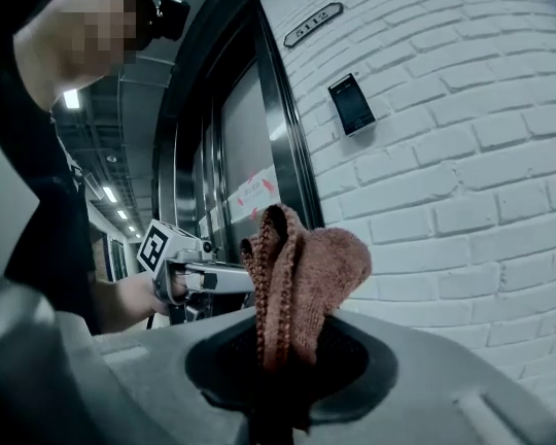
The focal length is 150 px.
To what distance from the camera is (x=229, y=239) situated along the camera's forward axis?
123.1 cm

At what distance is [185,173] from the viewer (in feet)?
7.245

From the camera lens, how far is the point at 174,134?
2341 millimetres

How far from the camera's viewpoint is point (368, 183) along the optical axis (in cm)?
29.0

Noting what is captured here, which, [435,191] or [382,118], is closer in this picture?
[435,191]

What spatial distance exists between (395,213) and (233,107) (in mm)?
1501

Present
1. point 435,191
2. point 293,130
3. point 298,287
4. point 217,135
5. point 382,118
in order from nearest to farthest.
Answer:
1. point 298,287
2. point 435,191
3. point 382,118
4. point 293,130
5. point 217,135

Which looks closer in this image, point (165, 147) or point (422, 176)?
point (422, 176)

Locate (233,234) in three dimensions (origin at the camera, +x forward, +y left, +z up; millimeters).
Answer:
(1214, 354, -92)

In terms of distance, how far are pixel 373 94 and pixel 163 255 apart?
1.649 feet

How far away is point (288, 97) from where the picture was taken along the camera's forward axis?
1.354ft

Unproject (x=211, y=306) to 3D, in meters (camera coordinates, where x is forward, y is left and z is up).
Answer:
(0.218, 0.105, -0.129)

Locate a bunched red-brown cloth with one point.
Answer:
(299,272)

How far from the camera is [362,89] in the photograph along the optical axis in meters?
0.266

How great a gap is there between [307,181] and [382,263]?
25.8cm

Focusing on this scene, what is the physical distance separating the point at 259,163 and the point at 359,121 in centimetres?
69.6

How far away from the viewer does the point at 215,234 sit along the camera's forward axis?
1.320m

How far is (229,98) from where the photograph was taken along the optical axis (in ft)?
4.143
